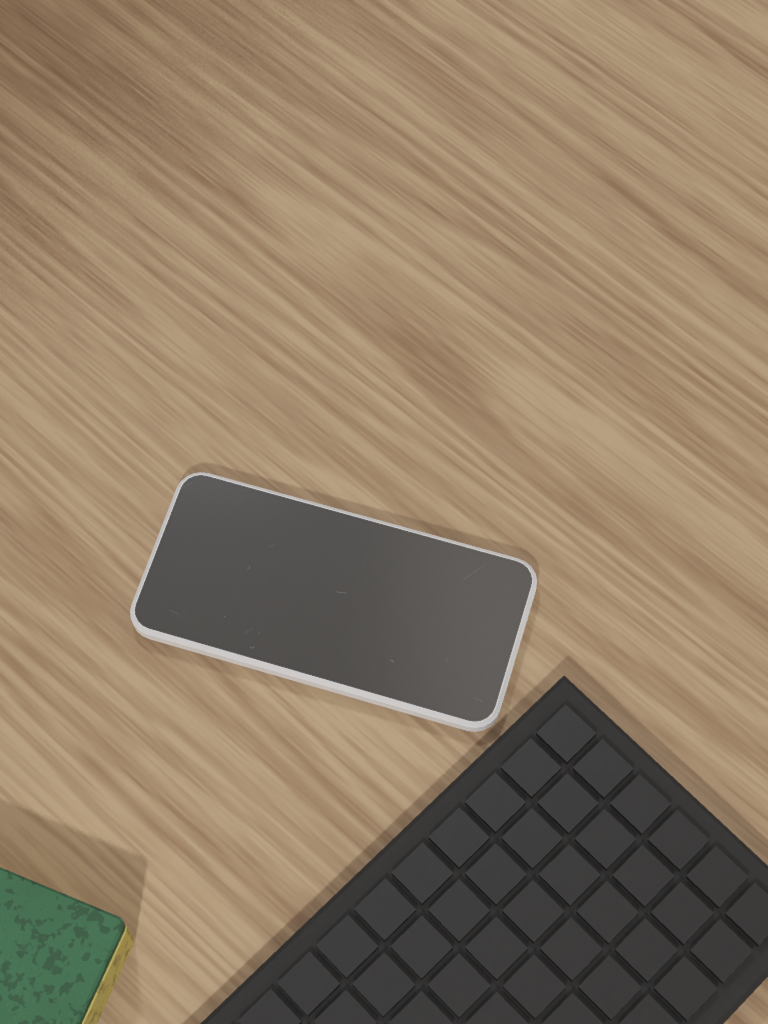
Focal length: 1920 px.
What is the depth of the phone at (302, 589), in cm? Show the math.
True size ~ 15.0 cm
Opposite edges: (154, 547), (517, 651)
Apparent size = sqrt((517 - 154)**2 + (651 - 547)**2) = 378 px
Distance = focal length * true size / apparent size = 1920 * 15.0 / 378 = 76.2 cm
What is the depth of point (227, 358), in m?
0.810
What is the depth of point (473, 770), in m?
0.721
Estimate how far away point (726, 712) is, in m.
0.743
